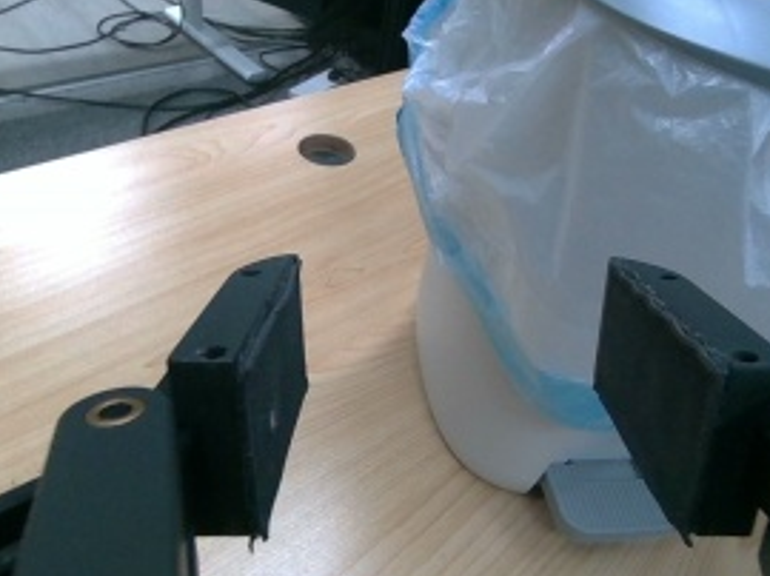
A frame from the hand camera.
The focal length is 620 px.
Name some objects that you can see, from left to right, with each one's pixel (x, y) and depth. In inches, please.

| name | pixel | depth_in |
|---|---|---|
| black cable | [255, 32] | 81.2 |
| black cable | [320, 58] | 78.4 |

